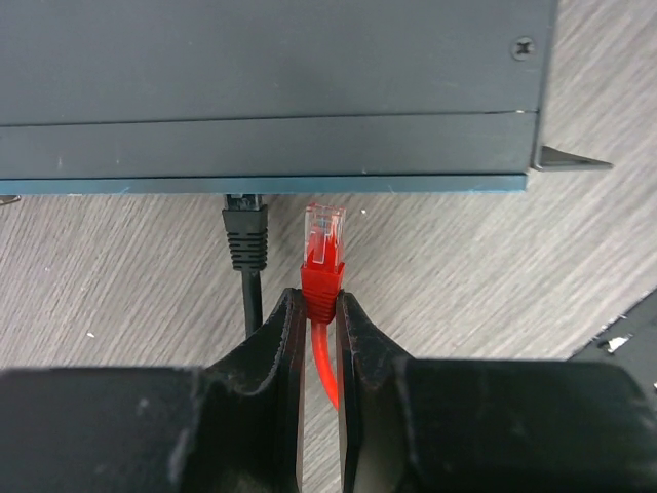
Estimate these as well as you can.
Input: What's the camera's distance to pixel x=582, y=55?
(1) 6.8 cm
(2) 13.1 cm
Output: (2) 13.1 cm
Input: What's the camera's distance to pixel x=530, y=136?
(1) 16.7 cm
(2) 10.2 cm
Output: (2) 10.2 cm
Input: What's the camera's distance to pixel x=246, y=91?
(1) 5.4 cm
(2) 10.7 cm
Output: (2) 10.7 cm
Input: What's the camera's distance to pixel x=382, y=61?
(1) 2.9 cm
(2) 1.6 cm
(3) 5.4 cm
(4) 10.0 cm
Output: (4) 10.0 cm
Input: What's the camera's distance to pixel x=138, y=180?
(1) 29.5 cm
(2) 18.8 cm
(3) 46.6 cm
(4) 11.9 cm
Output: (4) 11.9 cm
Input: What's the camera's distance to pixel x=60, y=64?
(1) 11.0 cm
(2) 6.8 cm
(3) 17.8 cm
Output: (1) 11.0 cm
